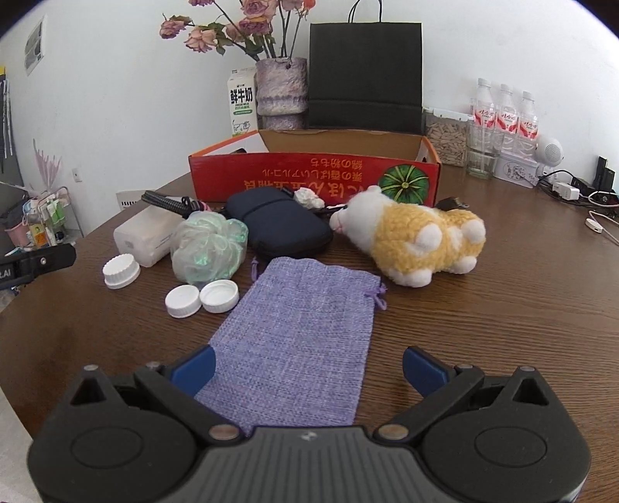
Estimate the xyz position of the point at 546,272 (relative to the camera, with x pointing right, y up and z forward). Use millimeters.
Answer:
(243, 7, 223)

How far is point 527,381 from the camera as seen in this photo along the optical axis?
0.07 m

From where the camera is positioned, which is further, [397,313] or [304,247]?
[304,247]

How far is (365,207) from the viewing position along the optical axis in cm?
22.9

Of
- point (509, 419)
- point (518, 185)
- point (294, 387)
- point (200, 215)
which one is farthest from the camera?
point (518, 185)

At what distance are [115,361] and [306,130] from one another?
19.02 inches

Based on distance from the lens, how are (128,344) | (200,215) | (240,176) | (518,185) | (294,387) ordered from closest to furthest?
1. (294,387)
2. (128,344)
3. (200,215)
4. (240,176)
5. (518,185)

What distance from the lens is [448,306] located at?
196 mm

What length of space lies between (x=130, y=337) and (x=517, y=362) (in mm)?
271

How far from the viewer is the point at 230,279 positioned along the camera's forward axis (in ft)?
0.76

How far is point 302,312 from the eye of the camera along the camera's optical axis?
0.624 ft

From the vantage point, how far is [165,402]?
65 mm

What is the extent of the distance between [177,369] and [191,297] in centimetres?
11.3

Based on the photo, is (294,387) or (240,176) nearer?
(294,387)

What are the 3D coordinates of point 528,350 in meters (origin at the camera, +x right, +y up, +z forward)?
(0.152, -0.049, 0.154)

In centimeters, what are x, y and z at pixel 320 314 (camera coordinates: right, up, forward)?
(0.7, -2.3, 18.7)

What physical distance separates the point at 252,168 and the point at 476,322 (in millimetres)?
291

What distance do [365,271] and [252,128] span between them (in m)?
0.59

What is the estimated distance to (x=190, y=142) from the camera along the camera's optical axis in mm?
818

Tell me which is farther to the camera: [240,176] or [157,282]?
[240,176]

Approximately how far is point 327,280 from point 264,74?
575 millimetres

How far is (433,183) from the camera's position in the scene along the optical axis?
0.28 metres

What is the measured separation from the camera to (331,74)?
503 mm
